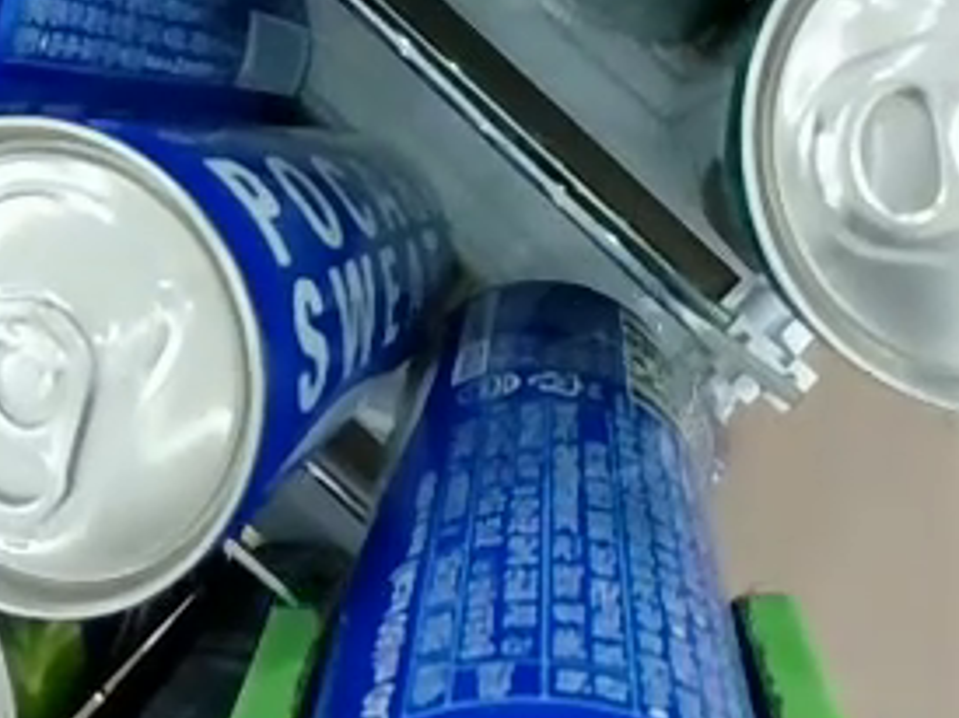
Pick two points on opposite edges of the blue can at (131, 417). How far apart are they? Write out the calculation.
True size ≈ 4.9 cm
Endpoints: (124, 607), (143, 127)
Apparent size = √((143 − 124)² + (607 − 127)²) = 480 px
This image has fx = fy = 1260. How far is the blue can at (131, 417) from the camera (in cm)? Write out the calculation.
Depth = focal length × true size / apparent size = 1260 × 4.9 / 480 = 12.9 cm
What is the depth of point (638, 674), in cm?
11.3
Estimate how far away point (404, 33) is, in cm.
24.8
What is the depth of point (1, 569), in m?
0.124
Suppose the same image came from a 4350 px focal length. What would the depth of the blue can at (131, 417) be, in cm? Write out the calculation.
Depth = focal length × true size / apparent size = 4350 × 4.9 / 480 = 44.4 cm
